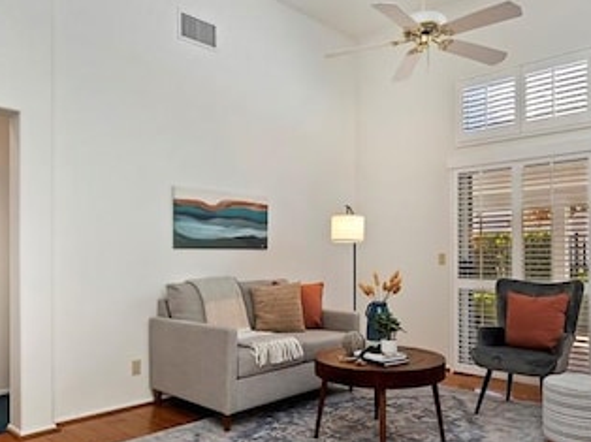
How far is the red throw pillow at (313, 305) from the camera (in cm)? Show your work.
Opposite edges: (312, 282), (312, 328)
Actual span: about 39.4 cm
Apparent span = 328 - 282 = 46 px
Focal length: about 540 px
Distance from the camera = focal length * actual span / apparent span = 540 * 39.4 / 46 = 462.5 cm
